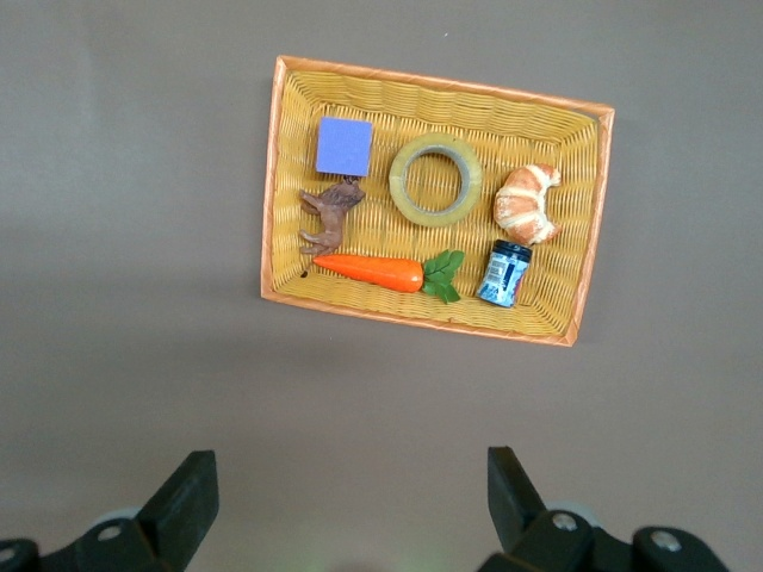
Q1. For my lab report, what is the width of the tape at (x=441, y=143) in cm?
A1. Approx. 11.1 cm

Q2. Could you tell me the width of the basket at (x=515, y=128) in cm?
A2. Approx. 39.7 cm

Q3. I need the actual distance from the basket at (x=515, y=128) to the tape at (x=441, y=143), not the on-screen one. I need it in cm.
A3. Approx. 10.2 cm

Q4. How far is the basket at (x=515, y=128) from where the picture was taken in cm?
A4. Approx. 57.0 cm

